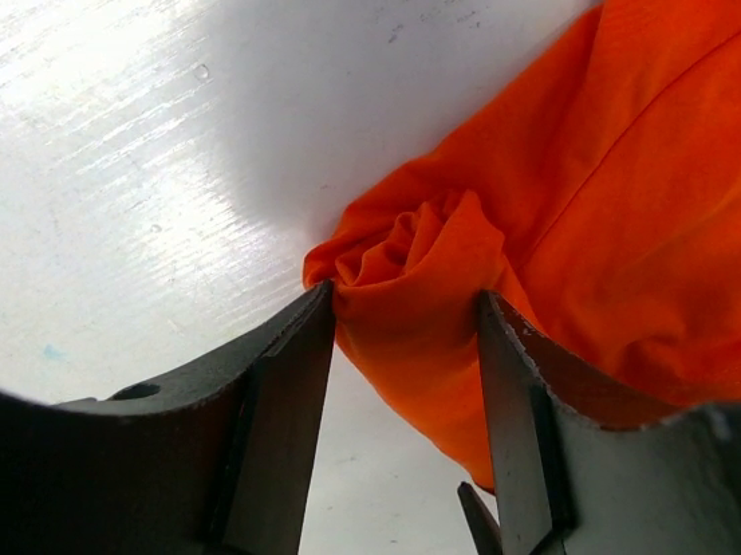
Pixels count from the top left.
Q1. Sideways move to line up with the orange cloth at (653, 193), please. Use centimetres.
A1. right by 7.8

Q2. Approach-axis distance from fingertips to the orange cloth, please. Use centimetres. Number only.
A2. 3.7

